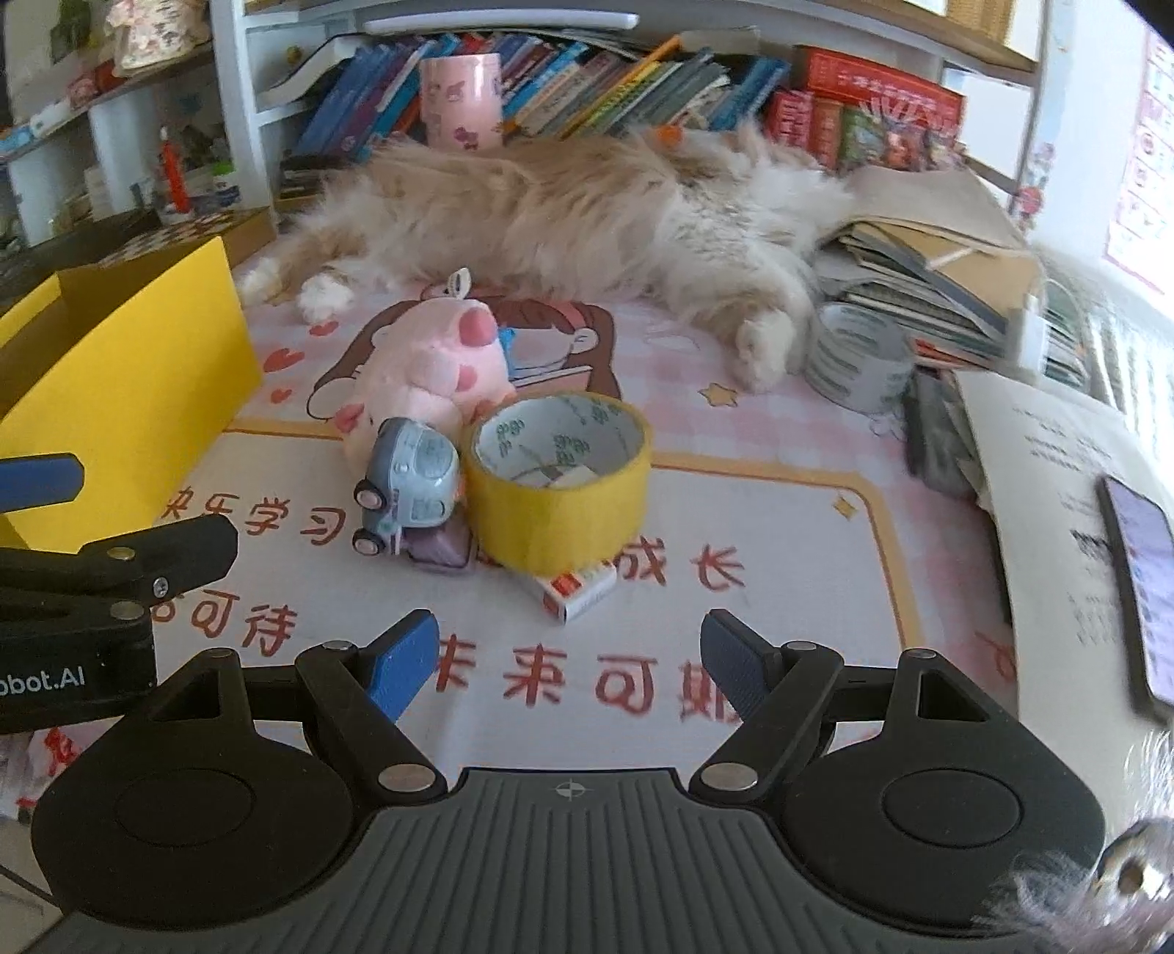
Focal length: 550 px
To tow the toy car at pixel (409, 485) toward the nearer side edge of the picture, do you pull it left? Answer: yes
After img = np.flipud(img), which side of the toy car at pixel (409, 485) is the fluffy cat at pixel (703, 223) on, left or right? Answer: right
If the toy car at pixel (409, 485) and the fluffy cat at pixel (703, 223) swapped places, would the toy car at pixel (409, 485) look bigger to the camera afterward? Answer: no
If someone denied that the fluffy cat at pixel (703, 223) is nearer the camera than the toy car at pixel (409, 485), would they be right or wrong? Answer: right
